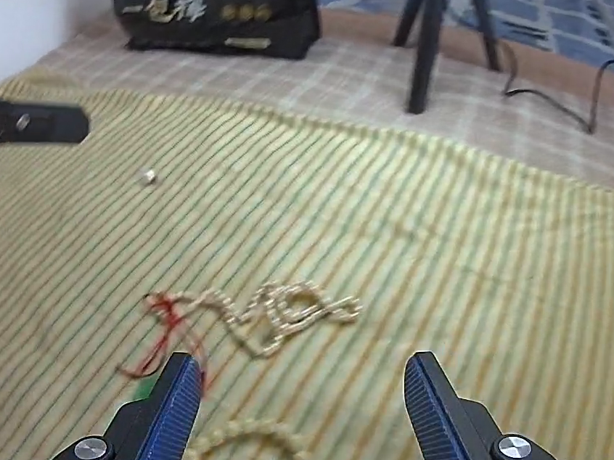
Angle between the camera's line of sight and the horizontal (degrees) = 46°
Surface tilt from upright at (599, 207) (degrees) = 90°
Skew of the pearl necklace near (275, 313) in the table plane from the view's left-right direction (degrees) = 5°
